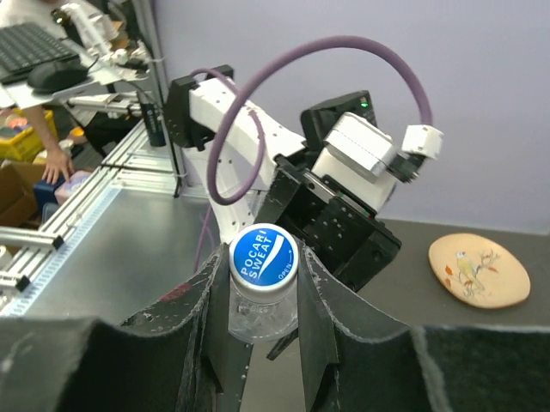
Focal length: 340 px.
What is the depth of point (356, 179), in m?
0.24
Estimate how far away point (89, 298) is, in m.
0.69
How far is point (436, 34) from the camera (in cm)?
62.2
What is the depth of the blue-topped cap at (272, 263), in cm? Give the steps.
Actual size: about 2.8 cm
Edge pixels: (230, 263), (297, 263)
Size in pixels = 297 - 230 = 67 px
Depth = focal length * actual size / size in pixels = 340 * 2.8 / 67 = 14.2 cm
